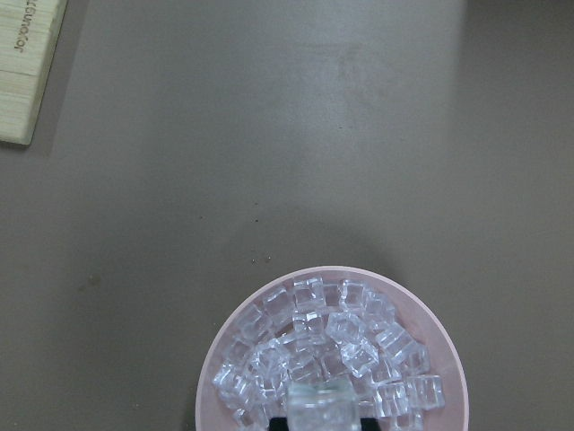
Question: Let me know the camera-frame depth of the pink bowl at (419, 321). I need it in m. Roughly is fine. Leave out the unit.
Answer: 0.33

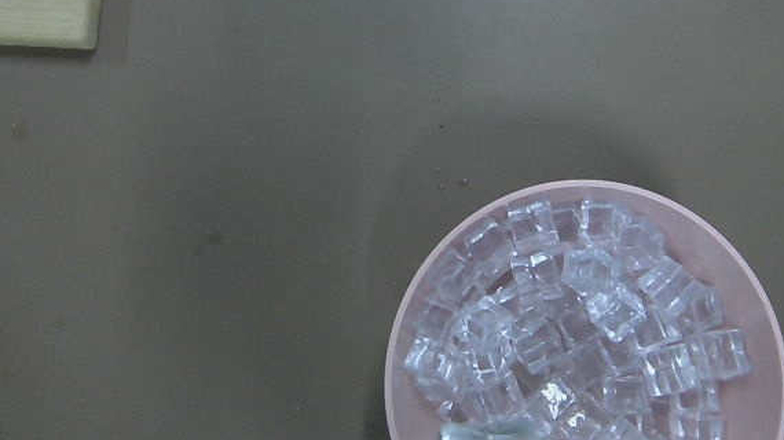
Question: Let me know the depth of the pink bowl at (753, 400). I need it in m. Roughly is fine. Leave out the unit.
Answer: 0.33

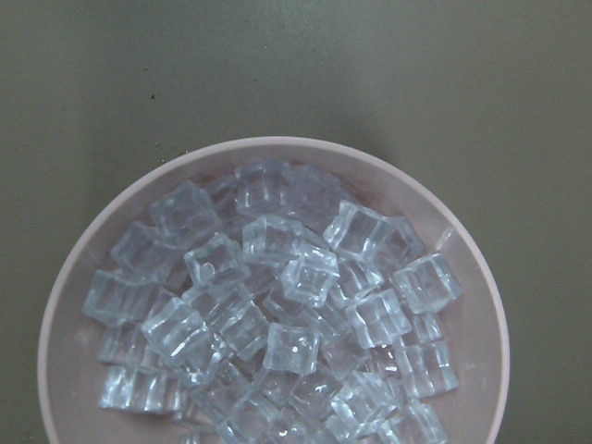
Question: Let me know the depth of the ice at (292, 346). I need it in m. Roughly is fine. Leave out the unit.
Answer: 0.23

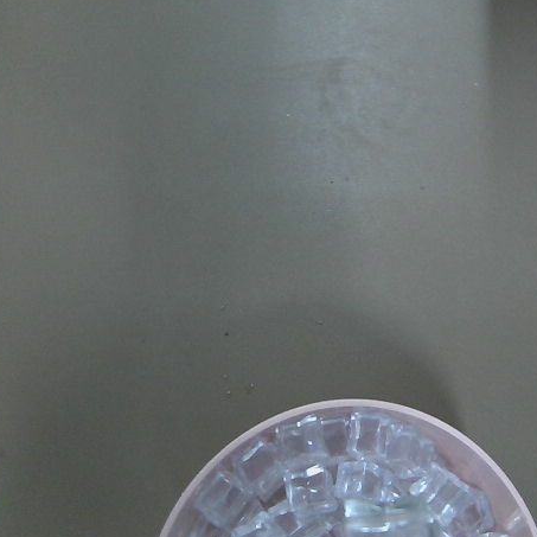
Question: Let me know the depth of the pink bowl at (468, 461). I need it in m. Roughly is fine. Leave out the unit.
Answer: 0.29

